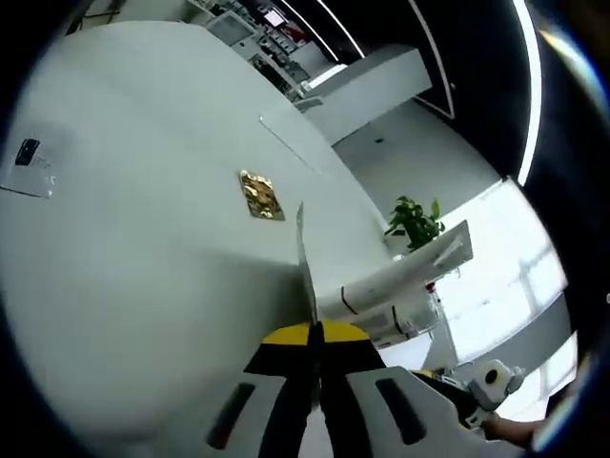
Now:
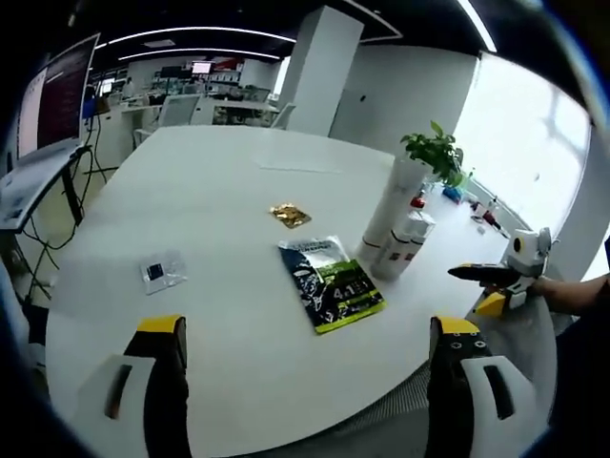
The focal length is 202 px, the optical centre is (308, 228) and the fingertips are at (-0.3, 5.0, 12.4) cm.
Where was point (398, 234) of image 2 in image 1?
[401, 319]
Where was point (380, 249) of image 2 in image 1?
[357, 319]
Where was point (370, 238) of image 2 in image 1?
[354, 298]
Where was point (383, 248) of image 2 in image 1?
[363, 321]
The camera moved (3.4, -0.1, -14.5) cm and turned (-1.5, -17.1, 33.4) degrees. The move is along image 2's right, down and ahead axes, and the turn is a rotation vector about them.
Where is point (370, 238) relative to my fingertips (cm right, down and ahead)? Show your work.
In image 1: (354, 298)
Lens distortion: small
Corrected for the turn = (354, 298) rotated by (1.5, 17.1, -33.4) degrees = (456, 242)
Disparity in x = 456 - 370 = 86 px
Pixels from centre = 456 - 308 = 148 px
Depth = (focal length * move right - pixels from centre * move ahead) / disparity = (202 * 3.4 - 148 * (-14.5)) / 86 = (686.8 - (-2146)) / 86 = 2832.8 / 86 = 32.9 cm
Right of the camera: about 10.4 cm
Down from the camera: about 1.5 cm
From the fingertips = (right, down, depth) - fingertips = (10.4, 1.5, 32.9) - (-0.3, 5.0, 12.4) = (10.7, -3.5, 20.5) cm
If I closed now, would that point be between the fingertips? no
